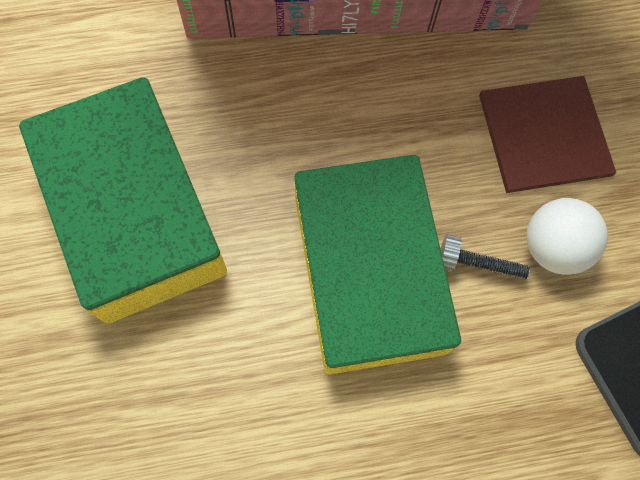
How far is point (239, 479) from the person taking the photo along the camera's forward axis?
0.34 metres

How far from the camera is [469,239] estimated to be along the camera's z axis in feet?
1.25

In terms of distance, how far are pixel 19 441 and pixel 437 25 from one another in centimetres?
32.3

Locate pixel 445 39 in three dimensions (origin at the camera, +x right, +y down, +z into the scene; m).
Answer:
(0.076, -0.121, 0.419)

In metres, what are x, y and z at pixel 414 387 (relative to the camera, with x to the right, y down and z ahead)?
(0.048, 0.075, 0.355)

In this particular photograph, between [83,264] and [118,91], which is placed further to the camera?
[118,91]

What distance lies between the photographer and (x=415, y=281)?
340mm

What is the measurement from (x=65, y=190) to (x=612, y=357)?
0.942 feet

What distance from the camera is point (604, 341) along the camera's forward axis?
0.36 meters

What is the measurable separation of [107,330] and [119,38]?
176 mm

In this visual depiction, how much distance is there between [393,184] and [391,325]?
7.3 centimetres

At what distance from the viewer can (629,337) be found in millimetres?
357

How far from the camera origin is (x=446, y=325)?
33.4 cm

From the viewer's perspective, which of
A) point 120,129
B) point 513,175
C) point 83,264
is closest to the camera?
point 83,264

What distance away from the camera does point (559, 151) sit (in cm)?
39.2

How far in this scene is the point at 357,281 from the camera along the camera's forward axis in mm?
339

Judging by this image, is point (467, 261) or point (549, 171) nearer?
point (467, 261)
